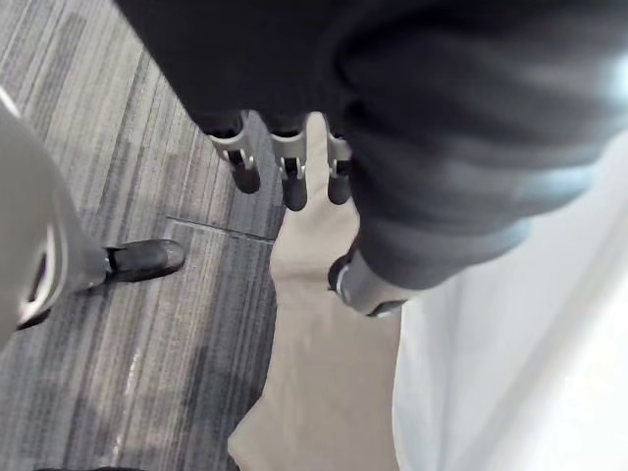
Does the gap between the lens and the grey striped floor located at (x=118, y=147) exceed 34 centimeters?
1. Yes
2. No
1
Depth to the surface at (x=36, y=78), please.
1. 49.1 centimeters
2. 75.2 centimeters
1
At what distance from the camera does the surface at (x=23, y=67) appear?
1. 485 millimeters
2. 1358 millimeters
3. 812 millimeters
1
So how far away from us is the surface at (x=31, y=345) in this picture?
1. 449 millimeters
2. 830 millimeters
1
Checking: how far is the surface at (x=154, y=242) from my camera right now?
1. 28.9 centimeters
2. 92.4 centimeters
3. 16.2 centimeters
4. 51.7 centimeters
4
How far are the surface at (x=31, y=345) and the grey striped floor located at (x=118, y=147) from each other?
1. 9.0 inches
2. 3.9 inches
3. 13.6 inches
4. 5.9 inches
3
